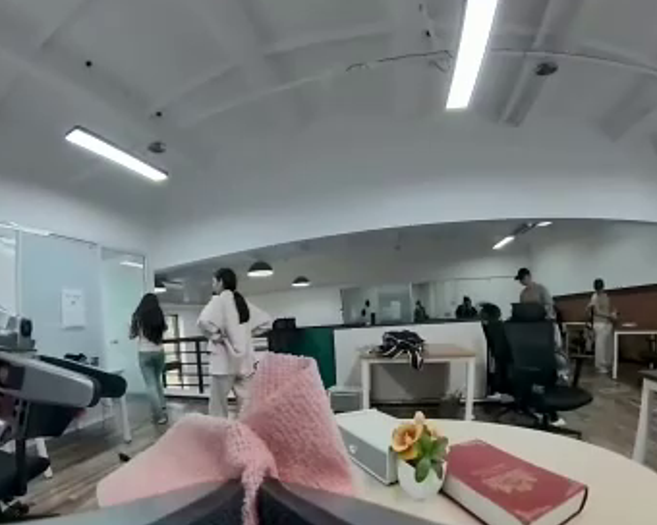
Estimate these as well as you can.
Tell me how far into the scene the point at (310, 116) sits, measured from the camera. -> 3781 mm.
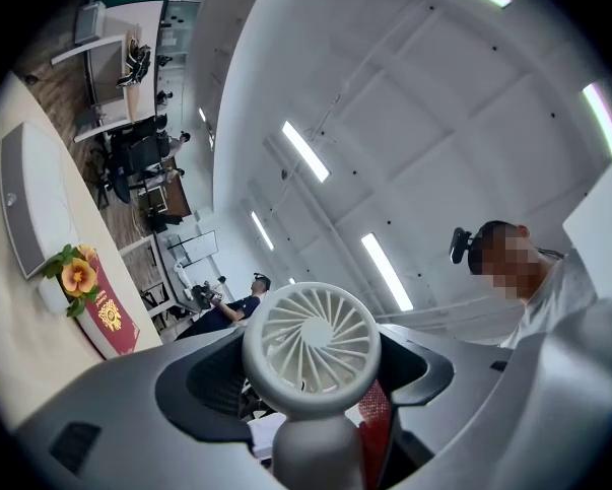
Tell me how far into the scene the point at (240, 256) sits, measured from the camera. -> 4896 mm.
